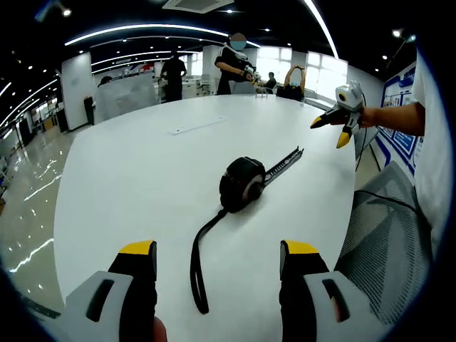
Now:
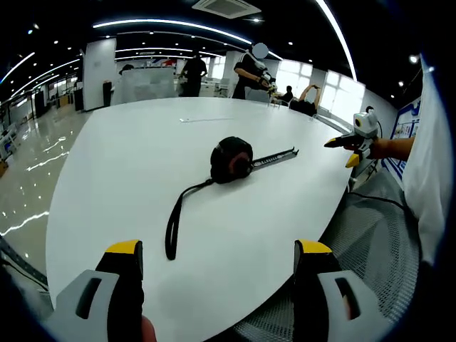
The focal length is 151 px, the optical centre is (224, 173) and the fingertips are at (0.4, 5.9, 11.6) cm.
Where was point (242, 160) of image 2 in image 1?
[256, 184]
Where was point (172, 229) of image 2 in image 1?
[197, 282]
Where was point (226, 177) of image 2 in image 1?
[240, 205]
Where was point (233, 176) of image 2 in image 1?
[247, 202]
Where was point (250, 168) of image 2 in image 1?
[263, 187]
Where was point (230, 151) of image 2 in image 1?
[242, 178]
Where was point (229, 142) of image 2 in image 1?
[240, 166]
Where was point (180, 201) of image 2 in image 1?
[196, 246]
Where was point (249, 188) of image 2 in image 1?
[265, 210]
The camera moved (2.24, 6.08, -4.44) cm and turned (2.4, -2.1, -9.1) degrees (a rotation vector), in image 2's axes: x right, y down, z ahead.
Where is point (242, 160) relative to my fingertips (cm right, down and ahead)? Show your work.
In image 1: (256, 184)
Lens distortion: small
Without the rotation = (256, 184) rotated by (-2.4, 2.1, 9.1) degrees = (259, 196)
Shift in y = 196 - 160 = 36 px
Pixels from centre = 196 - 173 = 23 px
Depth = (focal length · move down - pixels from centre · move ahead) / shift = (151 · 6.08 - 23 · (-4.44)) / 36 = (918.08 - (-102.12)) / 36 = 1020.2 / 36 = 28.3 cm
Right of the camera = (x - centre x) · depth / focal length = (242 - 224) · 28.3 / 151 = 3.4 cm
Down from the camera = (y - centre y) · depth / focal length = (160 - 173) · 28.3 / 151 = -2.4 cm
Offset = (right, down, depth) - fingertips = (3.4, -2.4, 28.3) - (0.4, 5.9, 11.6) = (3.0, -8.3, 16.7) cm
Between the fingers? no
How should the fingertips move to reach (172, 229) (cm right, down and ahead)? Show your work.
In image 1: (197, 282)
Lens distortion: too large to triangulate
Depth by eye ≈ 19.7 cm
Right of the camera ≈ -7.4 cm
Down from the camera ≈ 8.1 cm
Offset = (right, down, depth) - fingertips = (-7.4, 8.1, 19.7) - (0.4, 5.9, 11.6) = (-7.8, 2.2, 8.1) cm
Between the fingers? no
